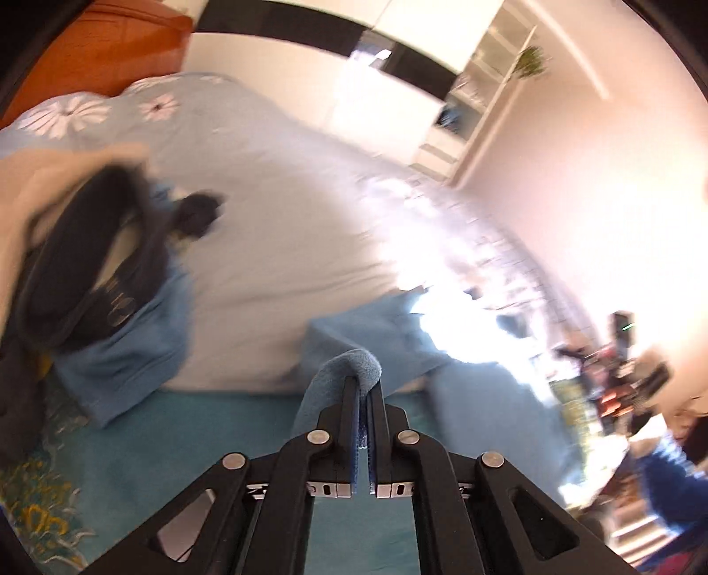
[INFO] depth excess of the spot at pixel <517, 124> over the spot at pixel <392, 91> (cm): 101.2
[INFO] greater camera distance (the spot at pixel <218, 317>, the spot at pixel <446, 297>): spot at pixel <446, 297>
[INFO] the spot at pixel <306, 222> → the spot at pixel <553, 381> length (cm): 60.7
